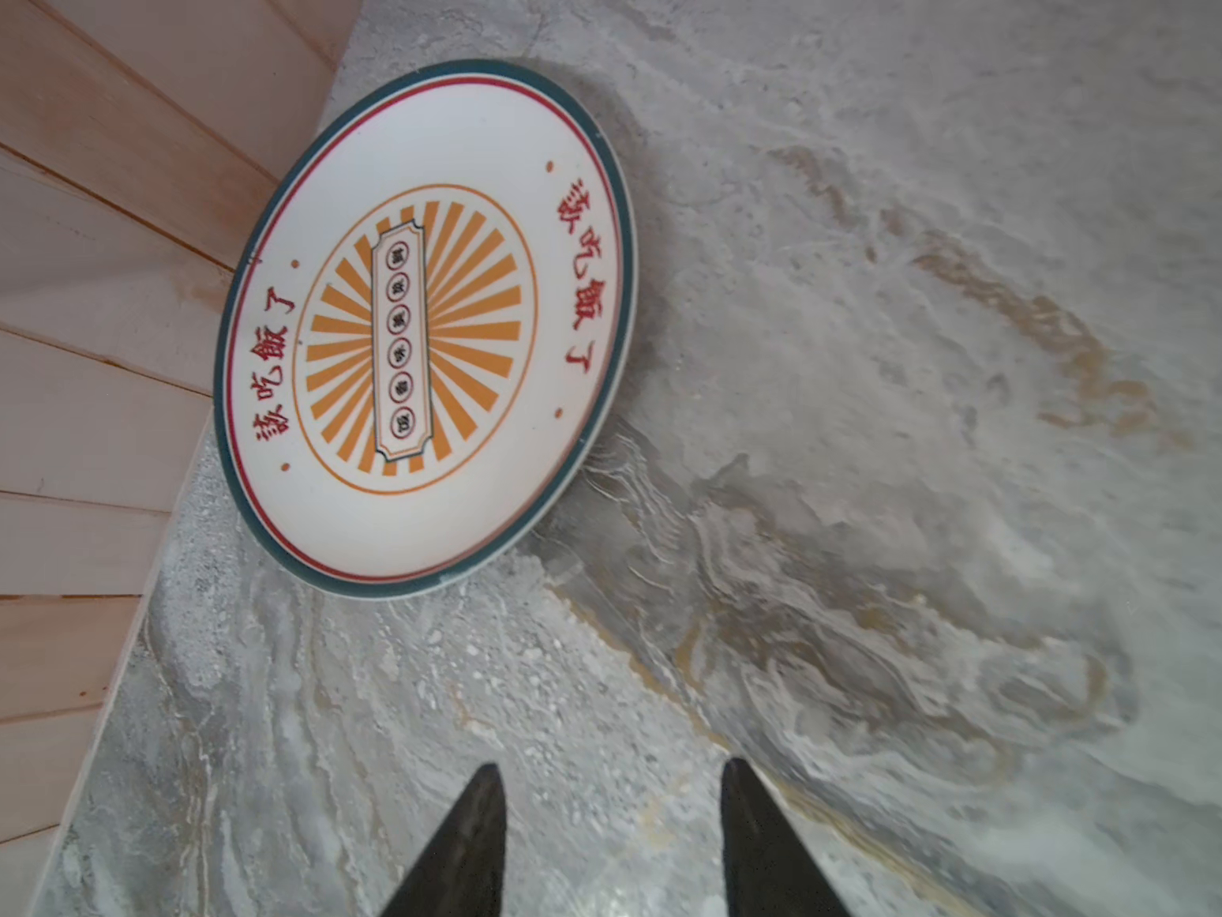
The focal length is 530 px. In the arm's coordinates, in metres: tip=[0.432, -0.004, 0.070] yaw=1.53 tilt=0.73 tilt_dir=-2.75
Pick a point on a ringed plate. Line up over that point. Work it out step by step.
Ringed plate: pixel (433, 301)
Spot straight below the gripper: (681, 722)
Error right in the image ≈ -0.085 m
Error up in the image ≈ 0.133 m
Image right, in the arm's axes = (cos(yaw), sin(yaw)) = (cos(1.53), sin(1.53)) = (0.041, 0.999)
Image up, in the arm's axes = (-sin(yaw), cos(yaw)) = (-0.999, 0.041)
Move = error right × image right + error up × image up = -0.085 × (0.041, 0.999) + 0.133 × (-0.999, 0.041) = (-0.136, -0.079) m
Goal = tip + move = (0.432, -0.004) + (-0.136, -0.079) = (0.296, -0.083) m
Length of the move = √((-0.136)² + (-0.079)²) = 0.157 m
Lined up before moving (within 0.02 m)? 0.157 ≥ 0.02, so no
